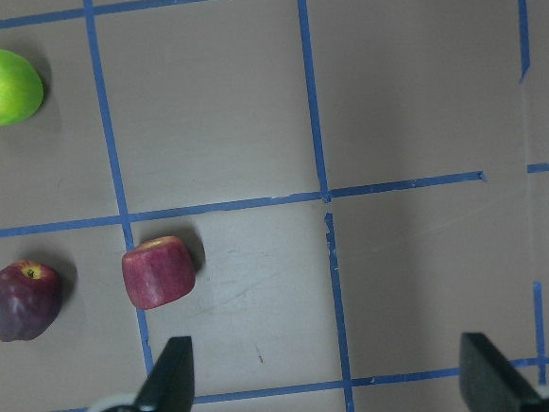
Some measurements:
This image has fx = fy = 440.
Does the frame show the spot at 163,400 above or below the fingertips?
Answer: In the frame, the spot at 163,400 is below the fingertips.
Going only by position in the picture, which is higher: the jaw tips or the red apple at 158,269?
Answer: The red apple at 158,269 is higher in the picture.
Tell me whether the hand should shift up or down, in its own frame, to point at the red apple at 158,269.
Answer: To aim directly at the red apple at 158,269, the end effector must shift, in its own frame, down.
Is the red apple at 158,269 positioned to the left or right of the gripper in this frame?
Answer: The lateral correction needed for the red apple at 158,269 is to the left.
